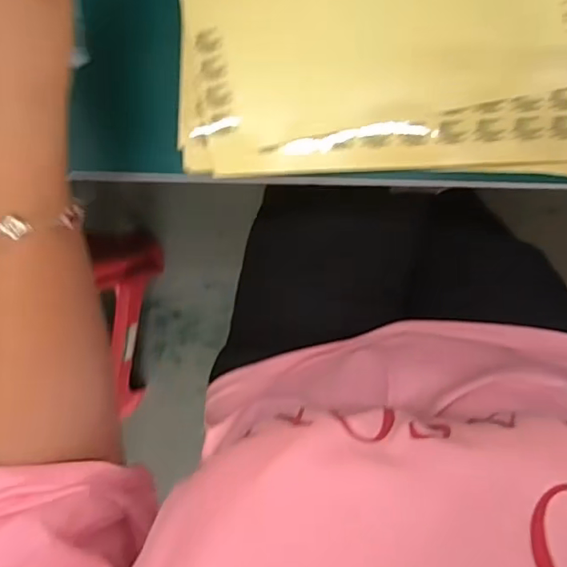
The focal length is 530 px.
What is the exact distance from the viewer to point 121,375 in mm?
1004

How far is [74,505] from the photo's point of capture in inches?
11.01

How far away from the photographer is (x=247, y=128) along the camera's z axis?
0.309 metres

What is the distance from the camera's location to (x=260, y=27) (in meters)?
0.300

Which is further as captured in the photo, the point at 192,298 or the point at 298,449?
the point at 192,298

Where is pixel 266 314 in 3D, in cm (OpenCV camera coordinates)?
(-1.4, 2.5, 52.1)

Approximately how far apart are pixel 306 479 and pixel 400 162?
0.176 m

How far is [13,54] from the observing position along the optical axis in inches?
8.74

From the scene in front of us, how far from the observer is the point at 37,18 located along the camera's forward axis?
8.81 inches

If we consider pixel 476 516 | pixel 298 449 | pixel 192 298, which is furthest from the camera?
pixel 192 298

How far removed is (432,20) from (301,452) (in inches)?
9.65

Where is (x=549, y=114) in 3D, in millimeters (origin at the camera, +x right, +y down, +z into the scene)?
(155, -99, 291)

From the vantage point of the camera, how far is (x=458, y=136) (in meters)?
0.298

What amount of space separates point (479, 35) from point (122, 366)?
0.853 metres

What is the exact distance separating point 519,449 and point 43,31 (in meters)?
0.281

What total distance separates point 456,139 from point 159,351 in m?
0.904

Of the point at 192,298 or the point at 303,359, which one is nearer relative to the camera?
the point at 303,359

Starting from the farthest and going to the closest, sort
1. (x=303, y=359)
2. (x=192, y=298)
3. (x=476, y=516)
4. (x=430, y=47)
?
(x=192, y=298) → (x=303, y=359) → (x=430, y=47) → (x=476, y=516)

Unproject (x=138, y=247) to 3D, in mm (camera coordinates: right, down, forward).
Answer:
(-283, -80, 1065)

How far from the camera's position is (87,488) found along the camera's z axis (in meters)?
0.293

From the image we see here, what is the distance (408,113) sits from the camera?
0.990 ft

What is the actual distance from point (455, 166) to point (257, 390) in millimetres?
243
